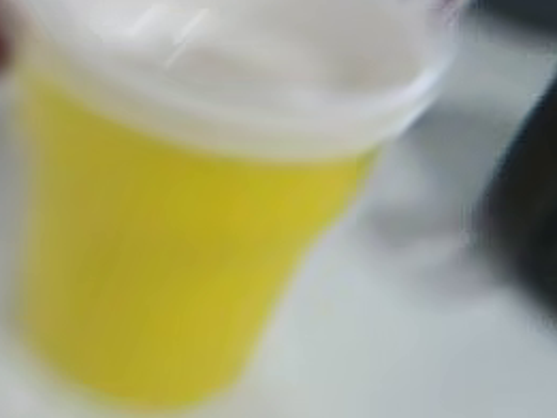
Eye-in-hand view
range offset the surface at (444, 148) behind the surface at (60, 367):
3.3 in
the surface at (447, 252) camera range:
9.6 in
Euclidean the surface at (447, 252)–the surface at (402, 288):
0.8 in
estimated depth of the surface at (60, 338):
7.5 in
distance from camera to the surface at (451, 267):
9.4 in
